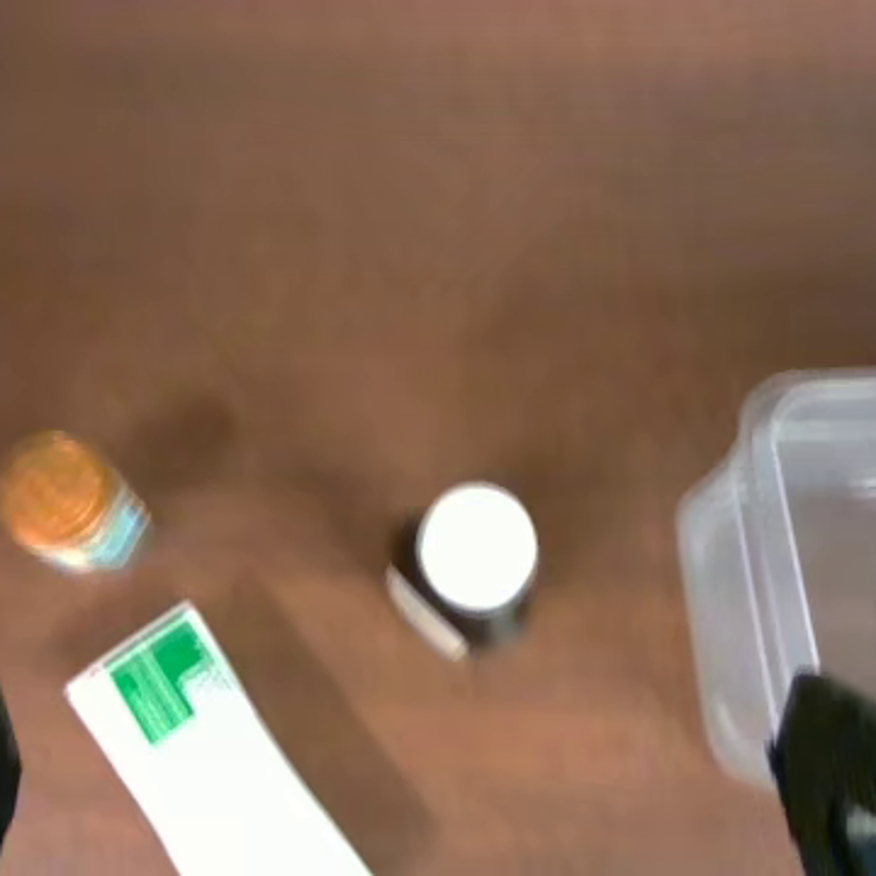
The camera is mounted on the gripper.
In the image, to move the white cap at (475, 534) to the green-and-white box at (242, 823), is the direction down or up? down
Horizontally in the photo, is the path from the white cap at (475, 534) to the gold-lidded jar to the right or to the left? left
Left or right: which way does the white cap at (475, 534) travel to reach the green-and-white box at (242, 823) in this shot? left
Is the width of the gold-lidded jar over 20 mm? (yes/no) Yes.
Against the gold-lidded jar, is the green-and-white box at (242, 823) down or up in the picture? down
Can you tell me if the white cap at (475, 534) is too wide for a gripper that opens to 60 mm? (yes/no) No.
